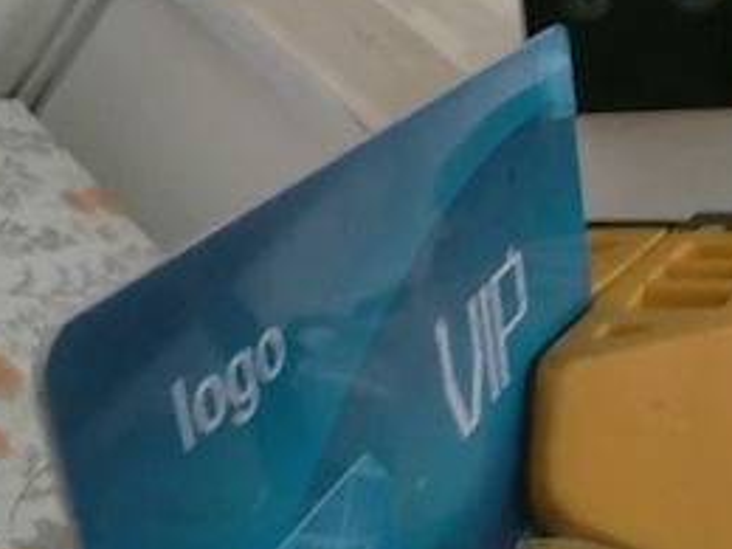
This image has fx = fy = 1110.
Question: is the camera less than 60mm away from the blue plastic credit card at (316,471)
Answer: nope

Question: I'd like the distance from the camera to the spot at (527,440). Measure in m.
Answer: 0.11m

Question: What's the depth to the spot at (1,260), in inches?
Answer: 27in

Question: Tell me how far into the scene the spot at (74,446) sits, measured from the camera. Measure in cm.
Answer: 6cm

